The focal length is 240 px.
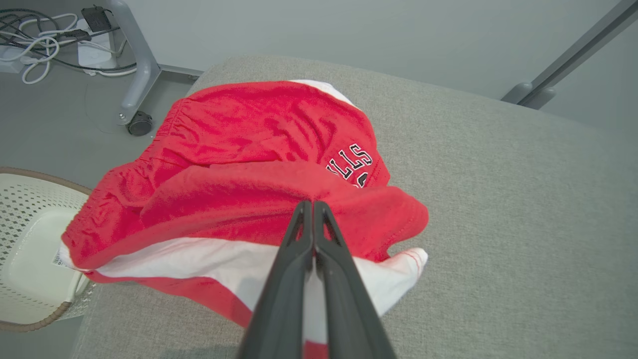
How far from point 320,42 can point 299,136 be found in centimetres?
40.9

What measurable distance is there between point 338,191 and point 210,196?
0.09 m

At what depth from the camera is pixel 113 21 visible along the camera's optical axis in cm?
77.0

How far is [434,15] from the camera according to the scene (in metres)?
0.46

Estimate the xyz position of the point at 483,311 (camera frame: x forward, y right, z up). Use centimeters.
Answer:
(19.8, 13.7, -10.0)

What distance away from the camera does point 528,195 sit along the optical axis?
0.25 metres

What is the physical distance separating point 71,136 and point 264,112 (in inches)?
28.18

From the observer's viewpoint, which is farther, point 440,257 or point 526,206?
point 526,206

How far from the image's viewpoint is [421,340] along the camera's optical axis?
186 millimetres

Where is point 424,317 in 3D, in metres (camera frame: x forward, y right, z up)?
(0.192, 0.084, -0.101)

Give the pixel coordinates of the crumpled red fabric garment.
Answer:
(239, 164)

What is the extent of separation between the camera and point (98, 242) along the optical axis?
191 millimetres

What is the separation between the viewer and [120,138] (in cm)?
64.0

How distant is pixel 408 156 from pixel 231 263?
0.656ft

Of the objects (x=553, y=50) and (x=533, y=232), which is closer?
(x=533, y=232)

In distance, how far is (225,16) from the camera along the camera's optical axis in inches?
19.90

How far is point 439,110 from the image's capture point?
30.2cm

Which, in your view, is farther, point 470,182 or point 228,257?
point 470,182
